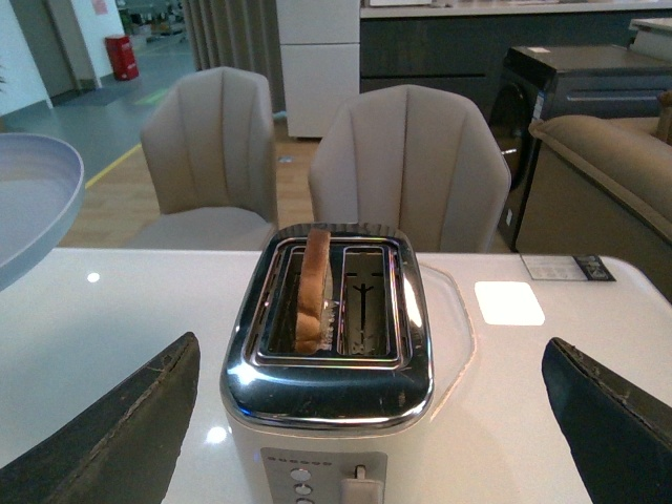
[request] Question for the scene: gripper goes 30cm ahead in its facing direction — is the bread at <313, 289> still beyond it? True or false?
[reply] false
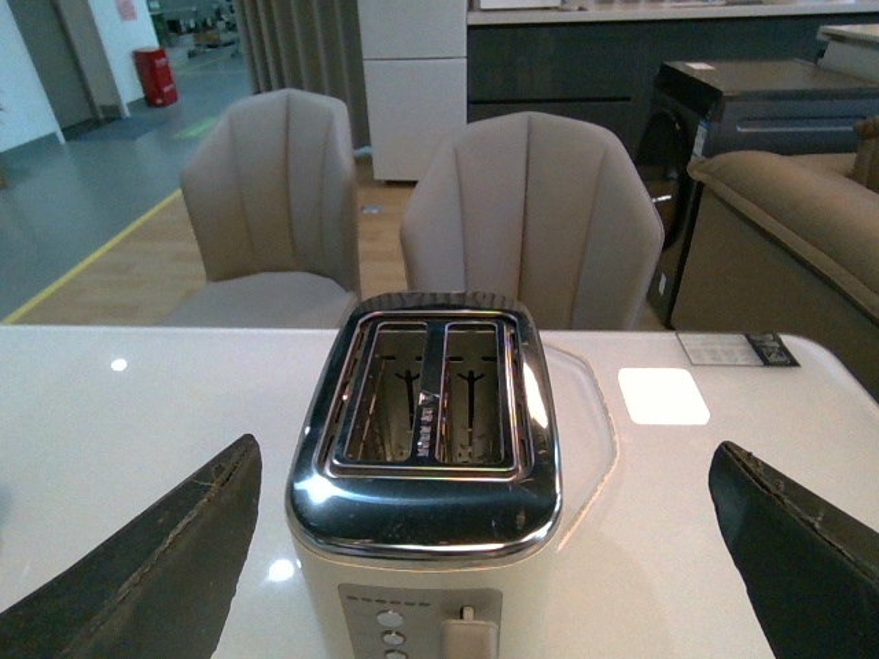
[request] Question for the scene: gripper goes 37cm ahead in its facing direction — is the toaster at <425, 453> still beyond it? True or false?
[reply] false
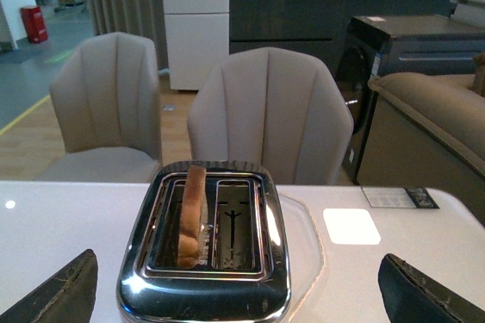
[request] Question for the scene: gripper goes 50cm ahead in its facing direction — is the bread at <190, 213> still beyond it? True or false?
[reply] false
